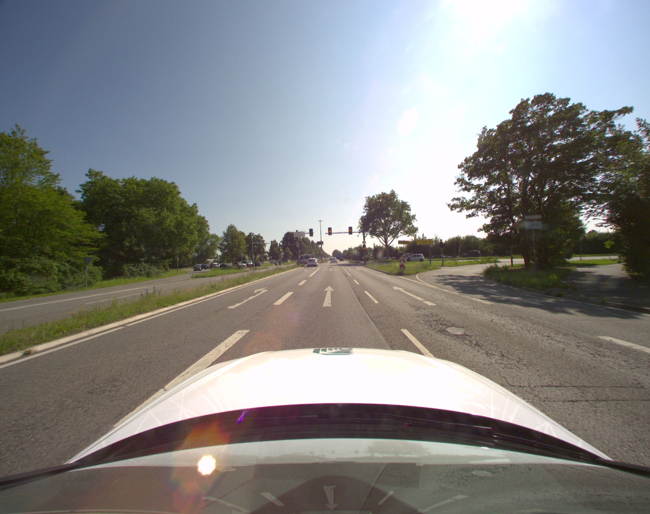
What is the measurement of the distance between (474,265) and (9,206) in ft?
137

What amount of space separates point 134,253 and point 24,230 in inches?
571

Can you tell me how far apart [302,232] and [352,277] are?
87.5ft

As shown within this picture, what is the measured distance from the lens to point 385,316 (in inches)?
249

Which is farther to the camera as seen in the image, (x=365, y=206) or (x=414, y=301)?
(x=365, y=206)

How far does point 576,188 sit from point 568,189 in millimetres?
1373

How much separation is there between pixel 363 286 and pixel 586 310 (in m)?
8.06

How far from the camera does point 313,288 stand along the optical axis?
12415 mm

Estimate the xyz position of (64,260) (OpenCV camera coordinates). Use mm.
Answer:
(-21595, 359, 19830)

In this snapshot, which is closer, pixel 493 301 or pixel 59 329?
pixel 59 329

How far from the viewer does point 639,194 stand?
8688 mm

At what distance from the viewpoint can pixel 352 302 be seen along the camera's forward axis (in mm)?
8492

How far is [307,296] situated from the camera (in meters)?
9.97

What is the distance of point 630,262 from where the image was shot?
11.6 m

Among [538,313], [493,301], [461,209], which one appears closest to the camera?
[538,313]

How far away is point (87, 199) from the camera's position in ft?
135

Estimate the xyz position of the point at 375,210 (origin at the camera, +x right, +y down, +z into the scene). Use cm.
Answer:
(1007, -964, 5325)

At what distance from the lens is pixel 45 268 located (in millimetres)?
17876

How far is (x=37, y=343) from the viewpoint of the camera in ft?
14.7

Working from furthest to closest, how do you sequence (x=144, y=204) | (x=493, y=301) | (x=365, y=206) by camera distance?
1. (x=365, y=206)
2. (x=144, y=204)
3. (x=493, y=301)

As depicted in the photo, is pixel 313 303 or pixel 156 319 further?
pixel 313 303

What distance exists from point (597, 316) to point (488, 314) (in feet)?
8.06

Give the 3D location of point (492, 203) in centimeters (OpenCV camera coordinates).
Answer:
(1467, -461, 2194)
